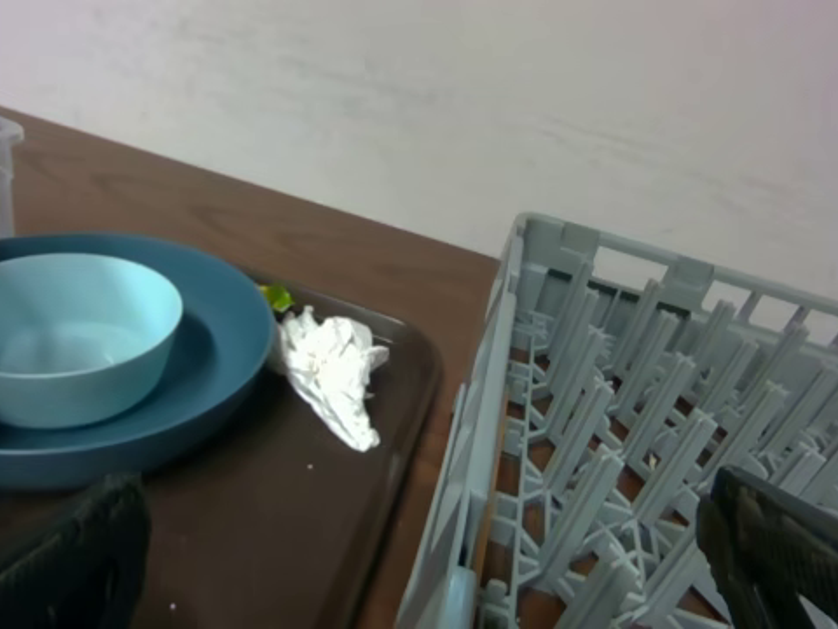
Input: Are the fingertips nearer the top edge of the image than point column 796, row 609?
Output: Yes.
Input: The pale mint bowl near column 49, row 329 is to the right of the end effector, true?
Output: No
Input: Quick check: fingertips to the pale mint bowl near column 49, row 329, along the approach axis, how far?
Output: Approximately 0.234 metres.
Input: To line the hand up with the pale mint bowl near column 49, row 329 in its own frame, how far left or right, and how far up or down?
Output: Left by 0.225 metres; down by 0.081 metres.
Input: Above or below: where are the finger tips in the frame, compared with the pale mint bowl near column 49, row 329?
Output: Below.
